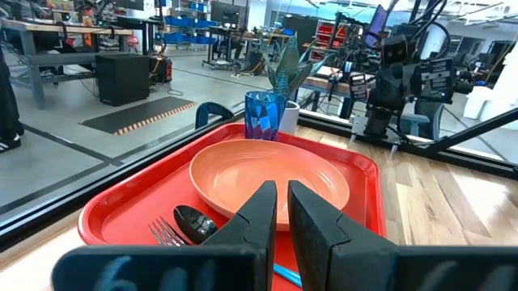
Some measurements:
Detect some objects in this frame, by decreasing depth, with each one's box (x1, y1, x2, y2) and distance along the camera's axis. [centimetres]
1. blue storage bin: [197, 36, 216, 44]; 529.9 cm
2. blue storage bin: [193, 19, 217, 28]; 504.5 cm
3. blue storage bin: [164, 32, 182, 44]; 489.9 cm
4. blue storage bin: [170, 17, 192, 27]; 489.6 cm
5. black speaker box: [96, 53, 150, 106]; 337.0 cm
6. wooden workbench: [0, 19, 133, 108]; 291.4 cm
7. blue chair: [401, 101, 444, 141]; 183.1 cm
8. blue chair: [195, 102, 234, 129]; 69.6 cm
9. green potted plant: [261, 35, 333, 134]; 62.1 cm
10. blue plastic cup: [245, 91, 287, 141]; 52.4 cm
11. wooden workbench: [0, 127, 518, 290]; 47.2 cm
12. orange plate: [189, 140, 350, 231]; 44.2 cm
13. red tray: [79, 124, 386, 290]; 33.3 cm
14. silver fork: [148, 216, 187, 247]; 31.5 cm
15. black spoon: [173, 205, 302, 288]; 29.7 cm
16. blue utensil handle: [274, 264, 302, 288]; 28.1 cm

